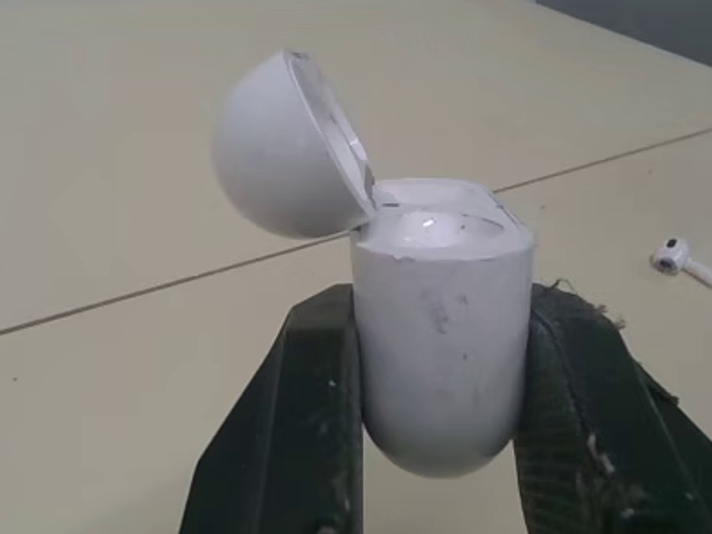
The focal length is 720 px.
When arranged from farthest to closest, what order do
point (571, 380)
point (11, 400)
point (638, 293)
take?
1. point (638, 293)
2. point (11, 400)
3. point (571, 380)

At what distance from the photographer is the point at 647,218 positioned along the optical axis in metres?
0.37

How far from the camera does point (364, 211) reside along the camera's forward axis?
77 millimetres

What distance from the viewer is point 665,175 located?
0.42m

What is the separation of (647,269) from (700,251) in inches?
1.65

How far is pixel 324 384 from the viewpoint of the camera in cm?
7.0

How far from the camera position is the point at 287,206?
7.7cm

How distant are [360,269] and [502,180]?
0.32 metres

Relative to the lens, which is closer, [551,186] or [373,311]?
[373,311]

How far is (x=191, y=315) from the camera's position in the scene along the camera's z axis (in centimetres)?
25.4

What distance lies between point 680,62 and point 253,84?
0.72 metres

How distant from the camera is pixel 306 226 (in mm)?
79

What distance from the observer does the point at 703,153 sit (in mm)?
462

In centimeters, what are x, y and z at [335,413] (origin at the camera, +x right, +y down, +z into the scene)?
(-0.2, 1.3, 6.6)

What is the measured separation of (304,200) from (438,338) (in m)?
0.02

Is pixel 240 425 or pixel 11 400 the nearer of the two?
pixel 240 425

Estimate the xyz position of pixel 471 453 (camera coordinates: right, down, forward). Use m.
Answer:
(0.013, 0.021, 0.079)

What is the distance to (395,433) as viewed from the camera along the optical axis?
0.08m

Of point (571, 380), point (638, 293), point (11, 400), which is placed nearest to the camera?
point (571, 380)

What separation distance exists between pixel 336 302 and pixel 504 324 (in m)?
0.02

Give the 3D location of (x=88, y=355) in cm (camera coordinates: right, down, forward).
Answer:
(-8.6, 2.8, 23.1)

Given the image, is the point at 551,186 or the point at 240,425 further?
the point at 551,186
